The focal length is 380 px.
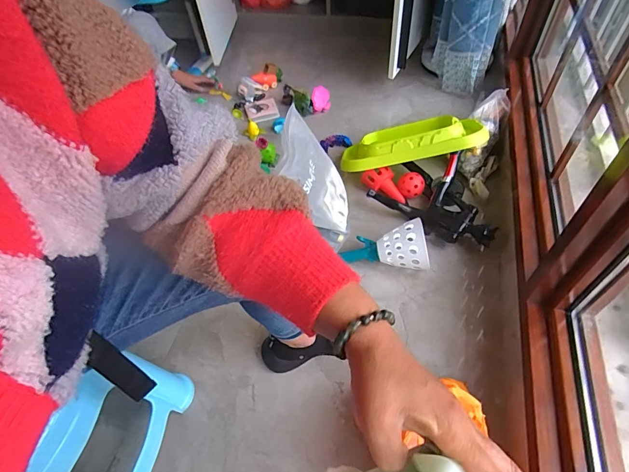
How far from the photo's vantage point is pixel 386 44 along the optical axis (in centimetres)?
160.7

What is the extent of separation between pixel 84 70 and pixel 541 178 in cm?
95.3

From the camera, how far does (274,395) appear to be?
2.492 feet

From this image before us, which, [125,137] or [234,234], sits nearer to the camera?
[125,137]

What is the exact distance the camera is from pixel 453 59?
132.5 centimetres

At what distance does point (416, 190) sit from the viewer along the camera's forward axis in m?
1.034

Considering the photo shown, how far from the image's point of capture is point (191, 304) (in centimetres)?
43.3

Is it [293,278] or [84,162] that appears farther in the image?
[293,278]

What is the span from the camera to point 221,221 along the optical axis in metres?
0.321

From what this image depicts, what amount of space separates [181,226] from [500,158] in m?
1.037

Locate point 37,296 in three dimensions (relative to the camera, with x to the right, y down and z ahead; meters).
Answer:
(-0.161, 0.035, 0.219)

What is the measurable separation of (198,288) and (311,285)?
17.8 cm

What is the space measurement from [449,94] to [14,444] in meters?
1.519

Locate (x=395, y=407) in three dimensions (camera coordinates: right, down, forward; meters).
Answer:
(0.050, 0.105, 0.230)

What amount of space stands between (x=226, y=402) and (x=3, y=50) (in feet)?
2.337

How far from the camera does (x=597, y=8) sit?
117.6cm

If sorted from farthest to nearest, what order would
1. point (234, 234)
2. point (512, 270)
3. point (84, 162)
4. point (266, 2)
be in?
point (266, 2) > point (512, 270) > point (234, 234) > point (84, 162)

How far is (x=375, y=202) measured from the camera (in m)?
1.070

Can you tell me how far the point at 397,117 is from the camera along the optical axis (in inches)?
54.97

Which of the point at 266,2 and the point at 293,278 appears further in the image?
the point at 266,2

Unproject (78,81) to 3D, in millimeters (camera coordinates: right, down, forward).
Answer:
(-138, -90, 221)

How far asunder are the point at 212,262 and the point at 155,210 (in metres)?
0.065

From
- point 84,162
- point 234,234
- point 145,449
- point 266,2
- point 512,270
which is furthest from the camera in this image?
point 266,2
